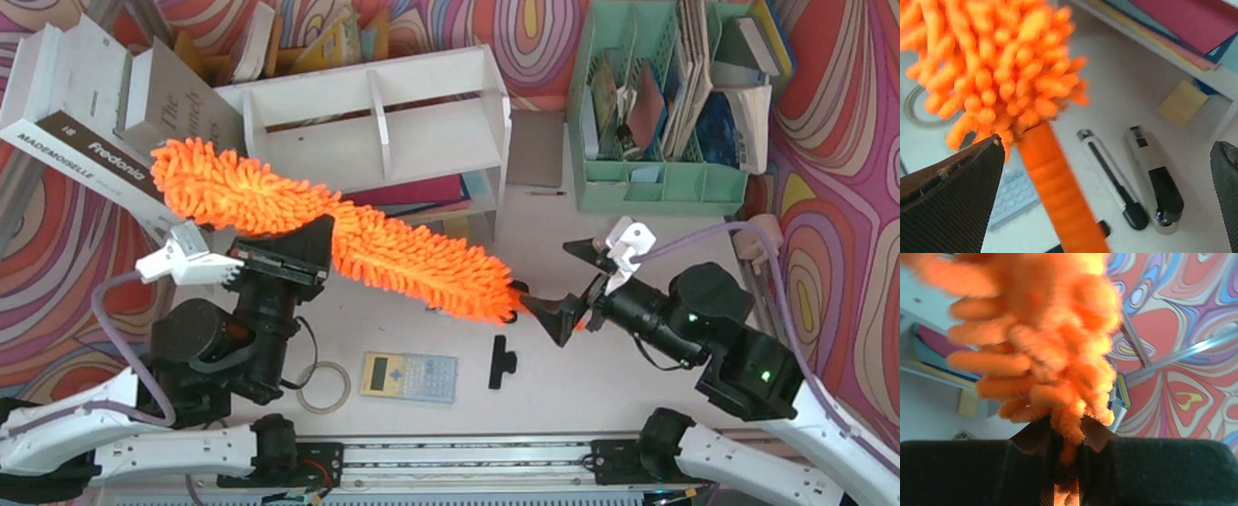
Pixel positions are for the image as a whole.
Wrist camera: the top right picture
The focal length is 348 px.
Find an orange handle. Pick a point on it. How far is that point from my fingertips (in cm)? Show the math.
Where the fingertips would meet: at (1107, 146), depth: about 14.9 cm
Orange handle: at (1064, 215), depth: about 20.4 cm
Ahead = object depth - fingertip depth = 20.4 - 14.9 = 5.5 cm
Right of the fingertips: about -2.6 cm
Down from the fingertips: about 4.7 cm
Total distance = sqrt(ahead^2 + right^2 + down^2) = sqrt(5.5^2 + (-2.6)^2 + 4.7^2) = 7.7 cm
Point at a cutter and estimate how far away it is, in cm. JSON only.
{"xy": [1112, 178], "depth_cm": 48.0}
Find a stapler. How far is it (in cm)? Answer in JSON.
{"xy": [1156, 176], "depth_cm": 44.3}
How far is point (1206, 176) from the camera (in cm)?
50.3
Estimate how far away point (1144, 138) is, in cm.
48.9
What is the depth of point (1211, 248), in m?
0.447
